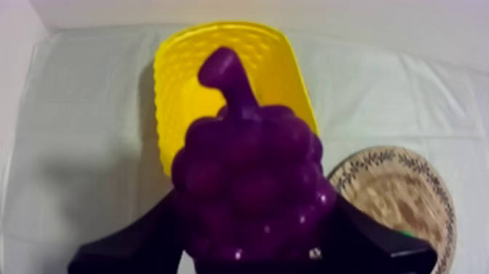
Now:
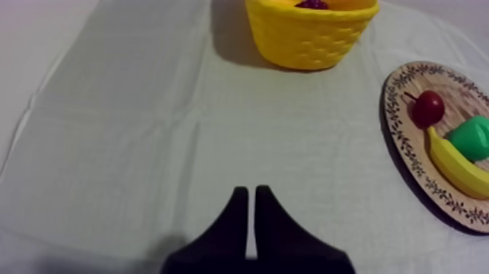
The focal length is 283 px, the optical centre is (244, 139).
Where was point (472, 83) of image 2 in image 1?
[425, 163]
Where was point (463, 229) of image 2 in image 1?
out of view
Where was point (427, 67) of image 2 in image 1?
[375, 155]
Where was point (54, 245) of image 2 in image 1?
out of view
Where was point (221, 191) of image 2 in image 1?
out of view
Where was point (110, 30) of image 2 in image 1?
[43, 134]
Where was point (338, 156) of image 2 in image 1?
out of view
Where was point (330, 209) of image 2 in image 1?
out of view
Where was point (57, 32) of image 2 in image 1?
out of view
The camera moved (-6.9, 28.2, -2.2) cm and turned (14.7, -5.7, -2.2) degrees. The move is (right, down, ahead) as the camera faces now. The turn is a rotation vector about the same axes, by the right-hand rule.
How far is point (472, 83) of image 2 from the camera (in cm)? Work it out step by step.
In image 1: (425, 163)
Lens distortion: too large to triangulate
Depth: about 41.6 cm
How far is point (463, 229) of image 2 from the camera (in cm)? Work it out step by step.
In image 1: out of view, so can't triangulate
Depth: about 27.3 cm
